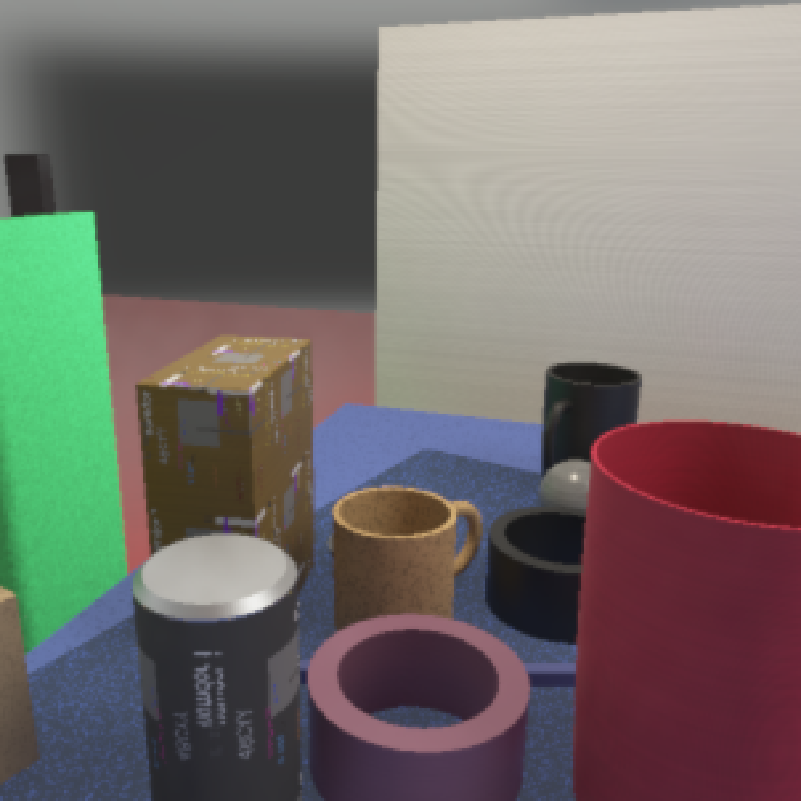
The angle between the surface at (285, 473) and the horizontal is 90 degrees.
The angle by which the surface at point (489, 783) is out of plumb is 0 degrees.
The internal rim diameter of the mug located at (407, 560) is 68 millimetres.
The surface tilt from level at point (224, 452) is 90 degrees.
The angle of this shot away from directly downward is 73 degrees.
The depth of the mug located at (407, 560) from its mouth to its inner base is 70 millimetres.
